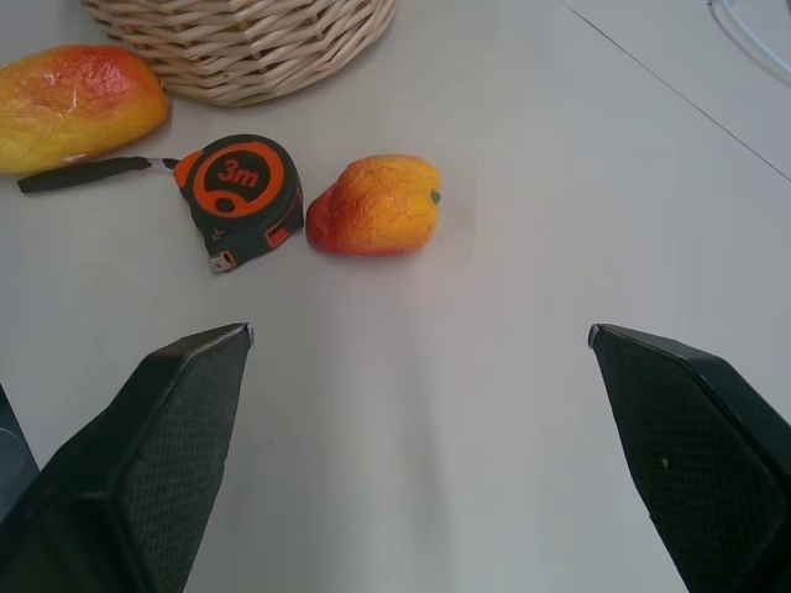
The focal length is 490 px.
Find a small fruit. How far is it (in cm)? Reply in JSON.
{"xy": [375, 203], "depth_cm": 22.2}
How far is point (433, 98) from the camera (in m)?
0.29
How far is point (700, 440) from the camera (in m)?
0.07
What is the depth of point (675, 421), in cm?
7.3
